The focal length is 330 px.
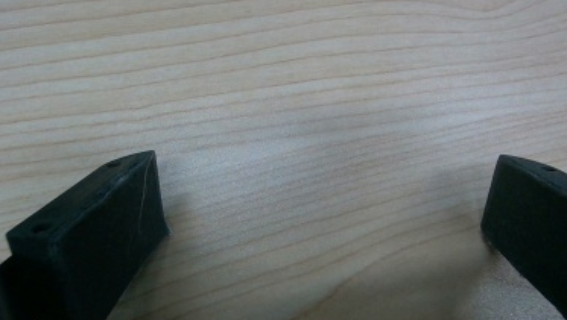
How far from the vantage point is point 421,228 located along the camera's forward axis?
0.322ft

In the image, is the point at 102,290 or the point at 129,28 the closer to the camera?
the point at 102,290

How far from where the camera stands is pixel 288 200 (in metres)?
0.10

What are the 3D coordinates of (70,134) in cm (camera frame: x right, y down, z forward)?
(-7.3, -0.9, 11.4)

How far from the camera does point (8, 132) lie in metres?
0.12

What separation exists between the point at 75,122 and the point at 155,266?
60mm

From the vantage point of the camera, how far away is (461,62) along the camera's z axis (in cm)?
12.1

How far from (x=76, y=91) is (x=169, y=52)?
0.118 feet

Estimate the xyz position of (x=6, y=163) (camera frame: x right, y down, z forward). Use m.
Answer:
(-0.091, 0.001, 0.111)

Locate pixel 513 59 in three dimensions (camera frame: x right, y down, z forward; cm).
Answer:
(8.7, -3.8, 12.1)

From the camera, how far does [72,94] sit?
0.395ft

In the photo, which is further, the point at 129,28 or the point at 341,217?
the point at 129,28

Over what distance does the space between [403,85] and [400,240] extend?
0.182ft

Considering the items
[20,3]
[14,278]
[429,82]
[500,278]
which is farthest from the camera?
[20,3]

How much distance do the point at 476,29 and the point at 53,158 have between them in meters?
0.16

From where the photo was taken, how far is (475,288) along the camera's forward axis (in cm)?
9.1

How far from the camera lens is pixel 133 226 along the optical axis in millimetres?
73

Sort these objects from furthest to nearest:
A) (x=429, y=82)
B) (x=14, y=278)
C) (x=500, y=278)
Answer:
(x=429, y=82)
(x=500, y=278)
(x=14, y=278)

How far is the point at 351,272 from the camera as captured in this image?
0.09m

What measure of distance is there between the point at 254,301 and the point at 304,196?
0.109ft

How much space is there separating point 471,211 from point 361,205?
0.03m

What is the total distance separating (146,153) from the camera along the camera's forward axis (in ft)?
0.27

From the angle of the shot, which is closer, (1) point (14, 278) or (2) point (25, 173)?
(1) point (14, 278)
